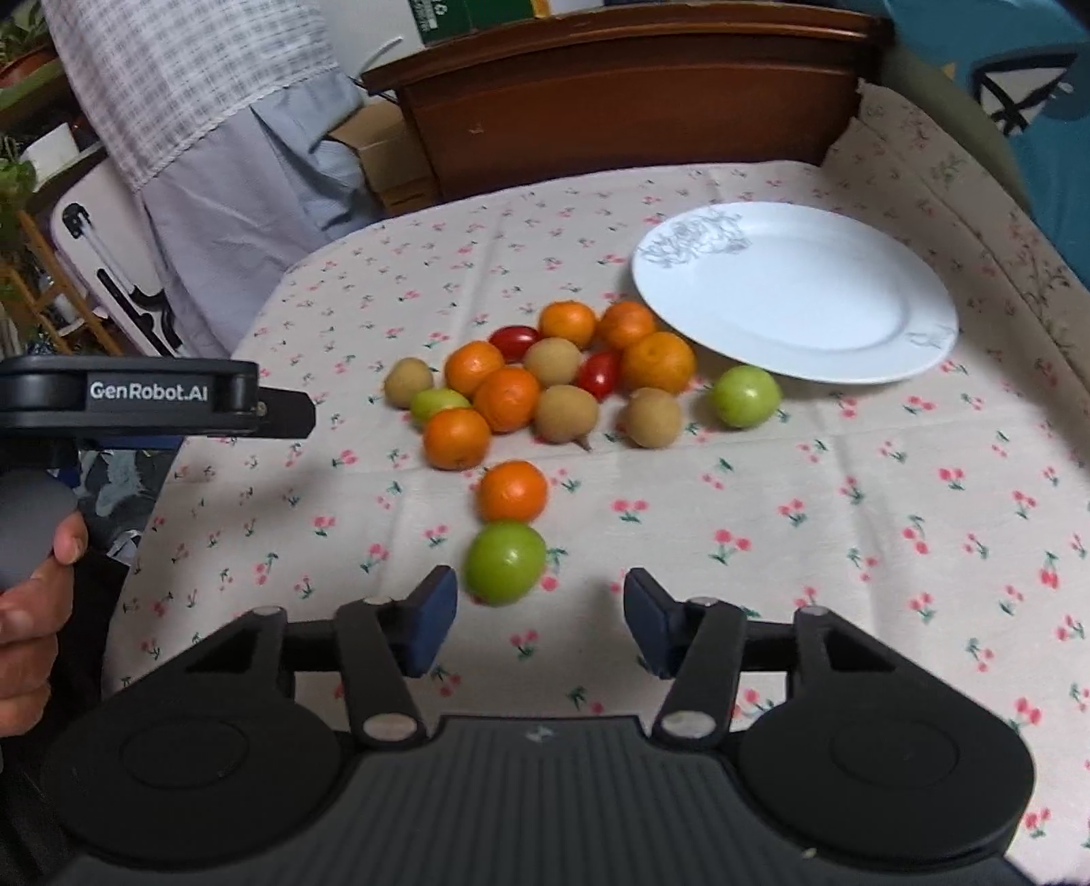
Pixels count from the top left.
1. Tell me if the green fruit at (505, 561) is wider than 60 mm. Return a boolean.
False
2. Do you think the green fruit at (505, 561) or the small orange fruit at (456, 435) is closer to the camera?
green fruit
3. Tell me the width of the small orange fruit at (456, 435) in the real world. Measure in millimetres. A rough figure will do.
32
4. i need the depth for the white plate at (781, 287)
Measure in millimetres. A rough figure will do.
272
